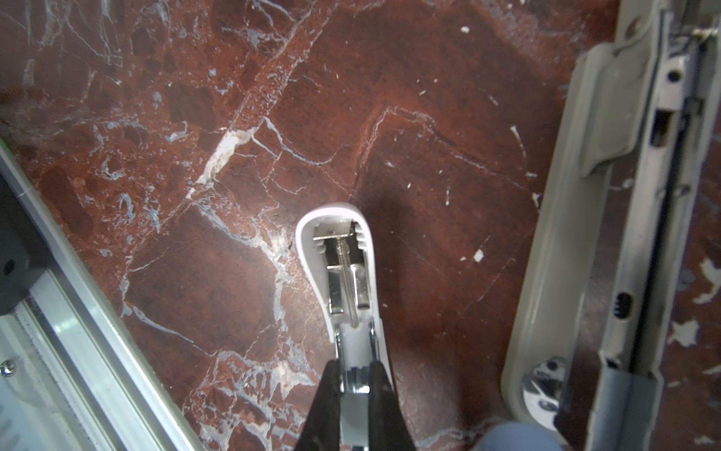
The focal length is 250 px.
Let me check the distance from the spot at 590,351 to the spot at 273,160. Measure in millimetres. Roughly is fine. approximately 152 millimeters
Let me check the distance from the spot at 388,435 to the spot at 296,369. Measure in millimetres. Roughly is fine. approximately 85 millimeters
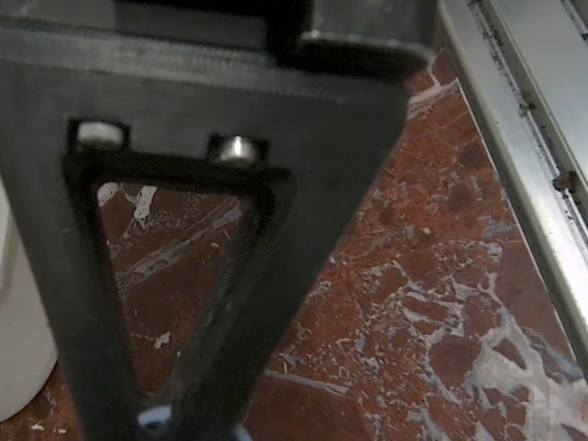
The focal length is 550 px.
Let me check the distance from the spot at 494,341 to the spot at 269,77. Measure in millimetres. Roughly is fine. approximately 155 millimeters
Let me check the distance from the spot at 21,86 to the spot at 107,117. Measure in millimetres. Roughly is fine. approximately 13 millimeters
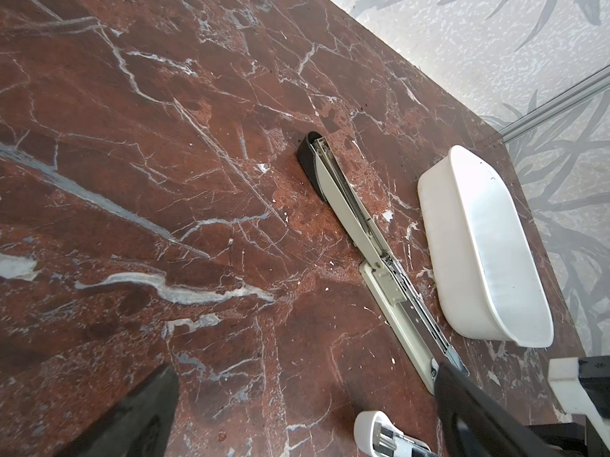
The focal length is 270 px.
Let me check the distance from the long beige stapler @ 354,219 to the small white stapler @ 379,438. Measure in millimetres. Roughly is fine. approximately 166 millimeters
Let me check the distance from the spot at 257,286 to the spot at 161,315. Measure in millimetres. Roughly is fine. approximately 69 millimeters
